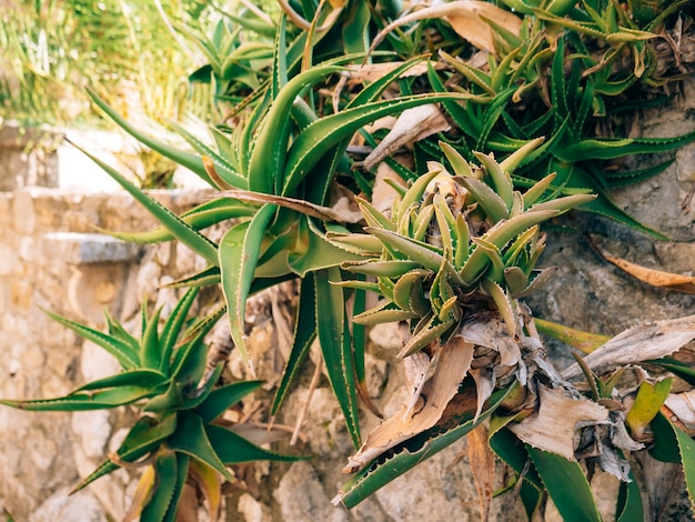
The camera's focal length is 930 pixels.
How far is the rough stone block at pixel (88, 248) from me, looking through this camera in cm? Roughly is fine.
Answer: 287 centimetres.
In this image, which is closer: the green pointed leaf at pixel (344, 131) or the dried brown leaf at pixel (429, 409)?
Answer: The dried brown leaf.
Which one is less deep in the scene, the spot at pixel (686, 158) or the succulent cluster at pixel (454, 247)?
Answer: The succulent cluster at pixel (454, 247).
